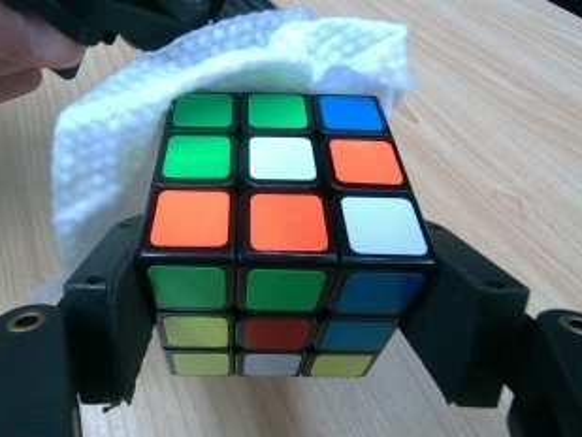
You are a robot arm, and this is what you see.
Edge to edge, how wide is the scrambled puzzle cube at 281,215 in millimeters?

The scrambled puzzle cube at 281,215: about 49 mm.

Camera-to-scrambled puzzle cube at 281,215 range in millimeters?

72 mm, roughly.

